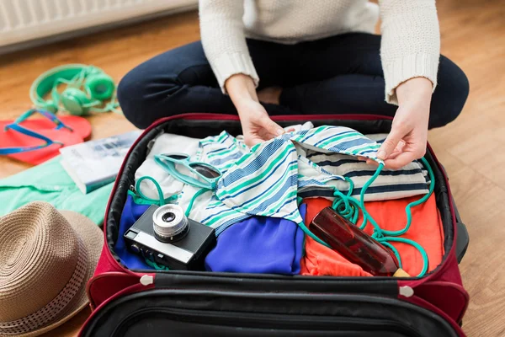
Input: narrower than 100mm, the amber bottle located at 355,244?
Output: Yes.
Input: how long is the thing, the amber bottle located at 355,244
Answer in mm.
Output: 167
